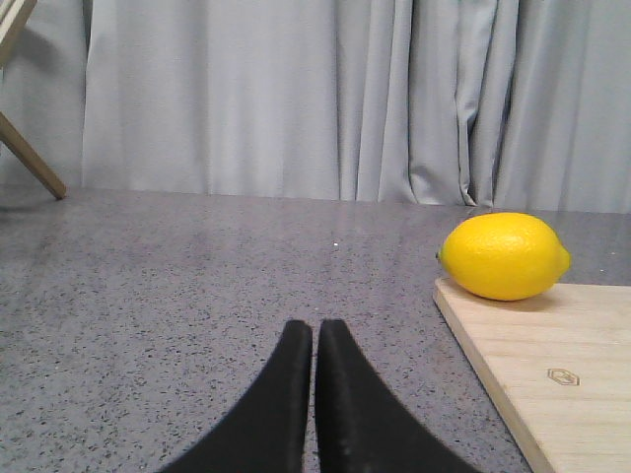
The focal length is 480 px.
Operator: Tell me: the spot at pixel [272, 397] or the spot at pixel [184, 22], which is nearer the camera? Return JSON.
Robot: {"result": "spot at pixel [272, 397]"}
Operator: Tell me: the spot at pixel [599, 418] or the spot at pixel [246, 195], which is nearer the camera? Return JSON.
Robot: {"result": "spot at pixel [599, 418]"}
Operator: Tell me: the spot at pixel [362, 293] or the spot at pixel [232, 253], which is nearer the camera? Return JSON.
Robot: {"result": "spot at pixel [362, 293]"}
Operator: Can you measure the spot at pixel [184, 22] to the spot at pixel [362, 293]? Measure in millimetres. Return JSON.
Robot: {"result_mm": 458}
